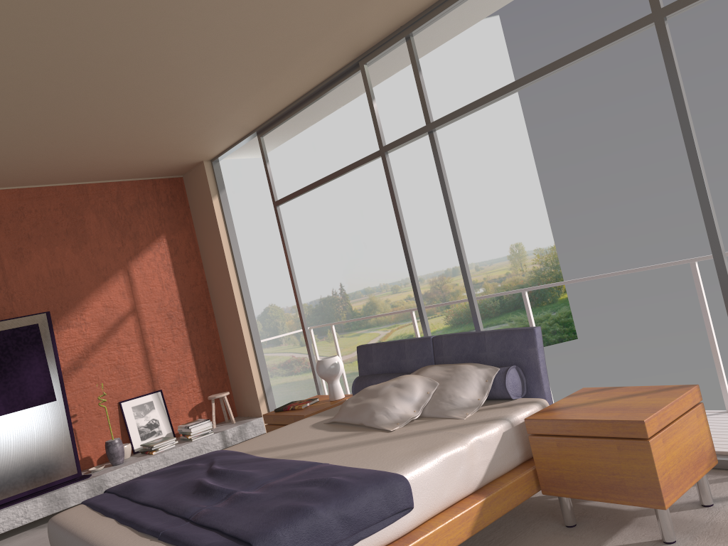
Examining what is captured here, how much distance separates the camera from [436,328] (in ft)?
78.1

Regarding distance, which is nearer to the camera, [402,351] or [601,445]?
[601,445]

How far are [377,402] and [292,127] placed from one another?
3614 millimetres

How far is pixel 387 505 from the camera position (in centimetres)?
260

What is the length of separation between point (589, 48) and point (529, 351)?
174 centimetres

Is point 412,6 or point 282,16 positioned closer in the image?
point 282,16

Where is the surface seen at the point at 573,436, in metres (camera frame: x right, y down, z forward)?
(0.98, 0.77, 2.96)

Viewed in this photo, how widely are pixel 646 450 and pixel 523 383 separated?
39.8 inches

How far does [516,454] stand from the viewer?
3.21m

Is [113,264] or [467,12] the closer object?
[467,12]

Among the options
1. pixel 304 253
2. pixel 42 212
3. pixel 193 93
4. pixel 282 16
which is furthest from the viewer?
pixel 304 253

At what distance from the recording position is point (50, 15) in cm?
332

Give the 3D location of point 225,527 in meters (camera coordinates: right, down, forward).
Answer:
(-0.54, 1.00, 2.46)

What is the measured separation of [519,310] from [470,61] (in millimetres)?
9646

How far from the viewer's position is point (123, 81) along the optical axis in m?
4.36

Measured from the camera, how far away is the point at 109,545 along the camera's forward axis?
2.69 meters

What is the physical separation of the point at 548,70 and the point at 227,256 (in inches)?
167

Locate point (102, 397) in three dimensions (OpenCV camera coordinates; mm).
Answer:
(-2669, 1274, 6439)

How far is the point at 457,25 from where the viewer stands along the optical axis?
4780mm

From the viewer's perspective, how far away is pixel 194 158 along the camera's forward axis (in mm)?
6757

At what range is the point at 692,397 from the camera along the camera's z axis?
9.72 feet

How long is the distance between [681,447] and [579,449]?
434 millimetres

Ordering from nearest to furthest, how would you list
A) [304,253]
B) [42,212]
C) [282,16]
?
[282,16], [42,212], [304,253]
